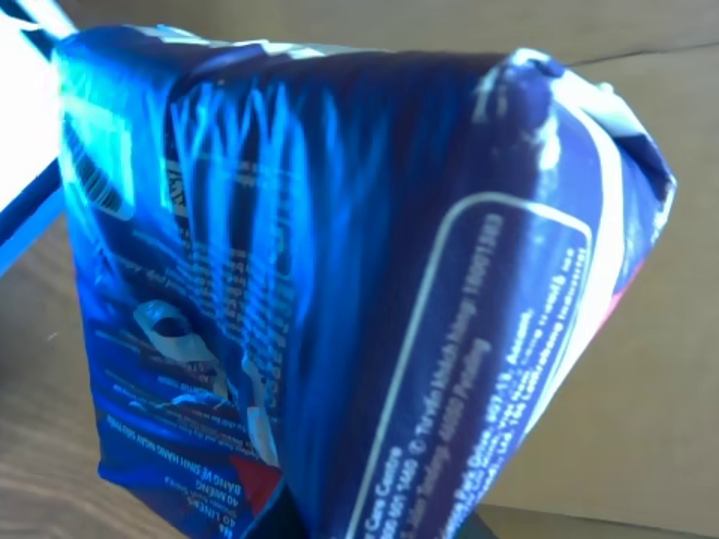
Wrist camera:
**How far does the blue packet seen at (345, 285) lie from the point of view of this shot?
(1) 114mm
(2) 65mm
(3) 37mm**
(2)

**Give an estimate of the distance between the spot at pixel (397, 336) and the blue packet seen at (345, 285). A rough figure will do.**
10mm

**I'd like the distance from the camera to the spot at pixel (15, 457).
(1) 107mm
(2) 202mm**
(2)

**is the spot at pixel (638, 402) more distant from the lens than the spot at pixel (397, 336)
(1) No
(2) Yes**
(2)

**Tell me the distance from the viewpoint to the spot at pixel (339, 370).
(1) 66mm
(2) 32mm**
(1)

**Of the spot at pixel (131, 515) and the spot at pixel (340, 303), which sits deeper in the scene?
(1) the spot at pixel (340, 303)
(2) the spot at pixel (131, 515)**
(2)

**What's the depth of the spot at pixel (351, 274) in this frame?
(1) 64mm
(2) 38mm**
(1)

